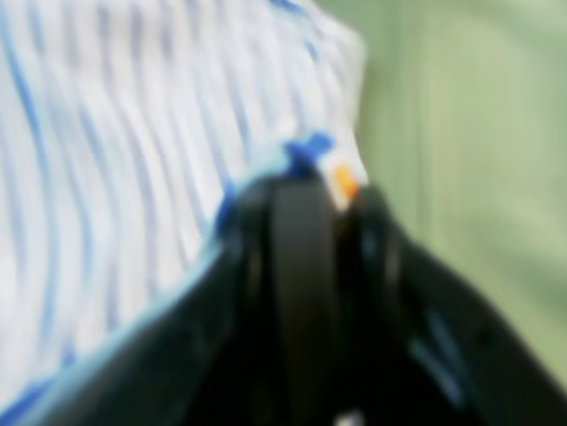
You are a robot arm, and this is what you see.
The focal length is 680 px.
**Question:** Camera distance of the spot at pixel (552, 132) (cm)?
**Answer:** approx. 37.9 centimeters

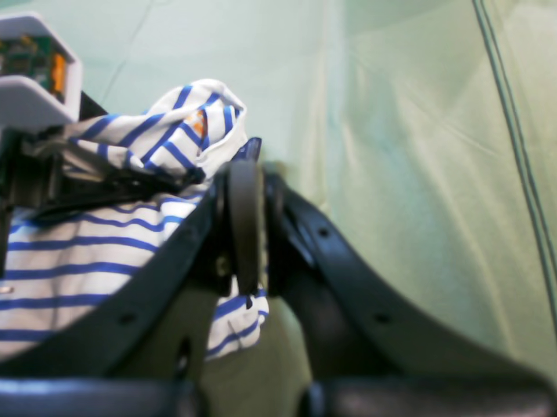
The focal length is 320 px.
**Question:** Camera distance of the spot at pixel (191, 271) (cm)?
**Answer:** approx. 7.2 centimeters

